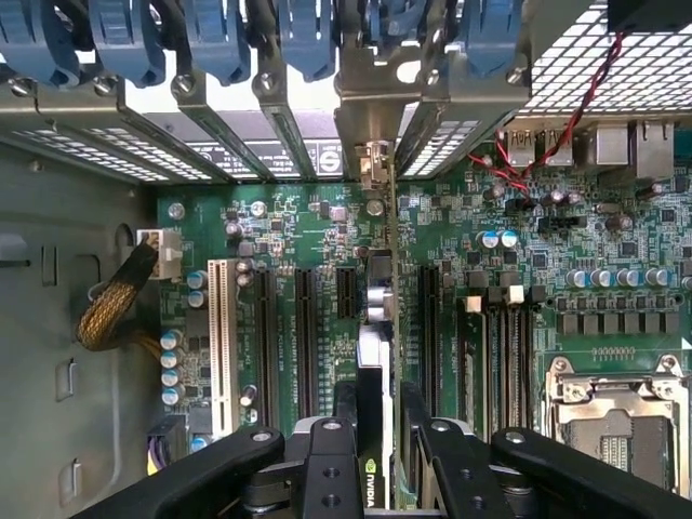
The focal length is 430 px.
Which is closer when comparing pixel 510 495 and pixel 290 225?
pixel 510 495

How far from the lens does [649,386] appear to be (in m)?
0.214

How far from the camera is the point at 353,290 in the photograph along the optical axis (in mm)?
210

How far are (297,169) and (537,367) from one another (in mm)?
154

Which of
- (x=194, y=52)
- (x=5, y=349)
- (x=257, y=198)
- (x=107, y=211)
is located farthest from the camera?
(x=257, y=198)

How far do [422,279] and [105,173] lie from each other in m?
0.148

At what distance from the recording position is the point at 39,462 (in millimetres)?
142

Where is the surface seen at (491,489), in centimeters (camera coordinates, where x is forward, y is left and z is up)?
(8.0, -2.7, -4.3)

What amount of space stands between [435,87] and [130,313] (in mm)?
161

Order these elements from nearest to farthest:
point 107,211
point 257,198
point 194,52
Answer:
point 194,52, point 107,211, point 257,198

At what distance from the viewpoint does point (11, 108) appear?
0.344 feet

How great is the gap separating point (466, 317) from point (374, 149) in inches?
4.06

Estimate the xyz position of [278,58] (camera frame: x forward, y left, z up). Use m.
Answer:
(0.100, 0.016, 0.048)

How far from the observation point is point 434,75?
0.341ft

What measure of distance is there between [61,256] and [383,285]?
119mm

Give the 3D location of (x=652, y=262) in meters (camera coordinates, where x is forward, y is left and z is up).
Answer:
(0.214, -0.155, 0.001)

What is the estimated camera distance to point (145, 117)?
11.4 centimetres

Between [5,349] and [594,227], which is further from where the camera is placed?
[594,227]

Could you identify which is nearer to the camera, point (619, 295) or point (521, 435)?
point (521, 435)

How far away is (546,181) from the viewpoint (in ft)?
0.691

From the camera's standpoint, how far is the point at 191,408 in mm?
210

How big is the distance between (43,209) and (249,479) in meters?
0.117

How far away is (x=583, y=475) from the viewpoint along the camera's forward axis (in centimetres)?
8.6
